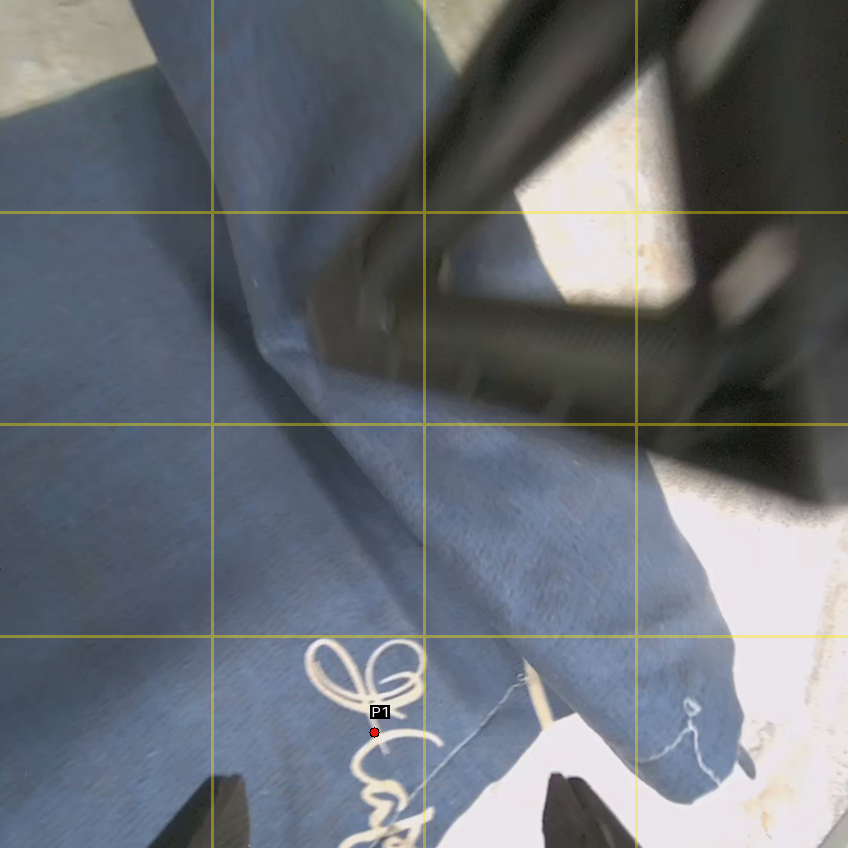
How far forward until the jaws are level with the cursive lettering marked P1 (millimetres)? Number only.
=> 58
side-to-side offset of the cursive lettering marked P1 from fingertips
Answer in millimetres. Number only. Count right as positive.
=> -10
